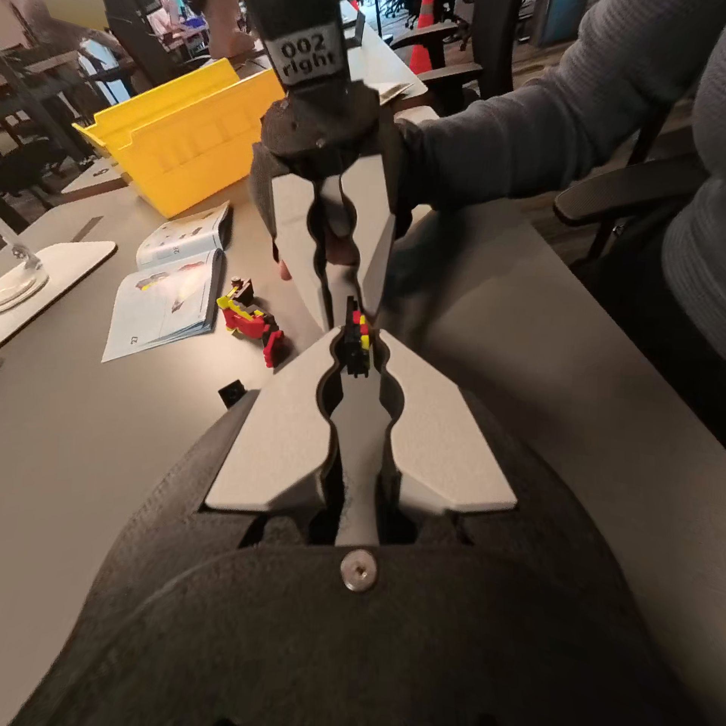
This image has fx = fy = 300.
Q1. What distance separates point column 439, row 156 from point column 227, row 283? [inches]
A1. Around 9 in.

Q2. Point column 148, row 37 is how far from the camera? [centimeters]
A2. Around 169 cm.

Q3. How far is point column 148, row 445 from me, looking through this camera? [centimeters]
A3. Around 21 cm.

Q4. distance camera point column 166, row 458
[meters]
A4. Around 0.20 m.

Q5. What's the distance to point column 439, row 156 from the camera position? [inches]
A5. Around 11 in.

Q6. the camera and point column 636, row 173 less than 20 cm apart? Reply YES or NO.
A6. NO.

